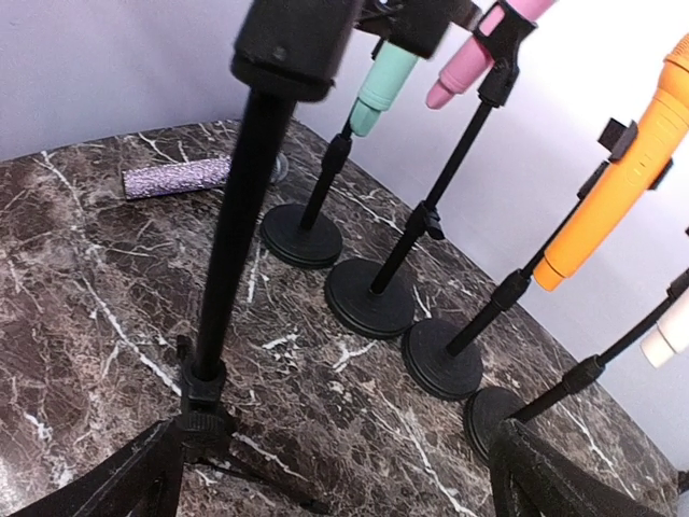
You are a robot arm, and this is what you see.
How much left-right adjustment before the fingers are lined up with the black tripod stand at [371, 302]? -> Right 41 millimetres
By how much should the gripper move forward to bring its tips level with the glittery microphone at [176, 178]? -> 362 millimetres
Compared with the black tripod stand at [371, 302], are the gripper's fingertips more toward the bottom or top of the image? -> Bottom
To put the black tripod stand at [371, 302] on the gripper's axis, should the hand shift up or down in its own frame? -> Down
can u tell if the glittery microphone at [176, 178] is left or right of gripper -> Left
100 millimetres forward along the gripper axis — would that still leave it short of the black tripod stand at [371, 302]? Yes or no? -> Yes
